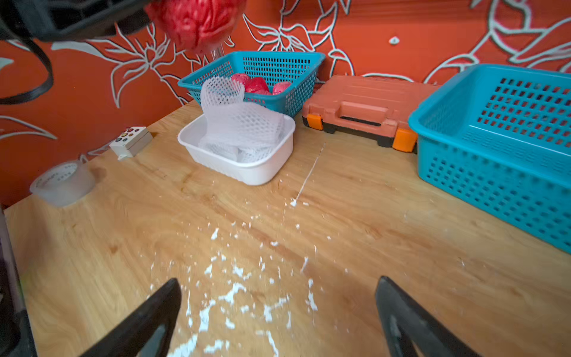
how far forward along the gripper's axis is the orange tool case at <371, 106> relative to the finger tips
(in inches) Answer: Approx. 14.7 in.
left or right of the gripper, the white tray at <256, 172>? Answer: Left.
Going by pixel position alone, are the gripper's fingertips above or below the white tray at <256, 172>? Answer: Below.
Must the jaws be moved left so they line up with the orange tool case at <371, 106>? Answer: No.
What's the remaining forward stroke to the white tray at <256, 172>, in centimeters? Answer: Approx. 25.6 cm.
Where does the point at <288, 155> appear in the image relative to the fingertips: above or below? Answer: Above.
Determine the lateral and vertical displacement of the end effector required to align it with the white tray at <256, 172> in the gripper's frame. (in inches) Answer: 1.7 in left and 2.7 in down.
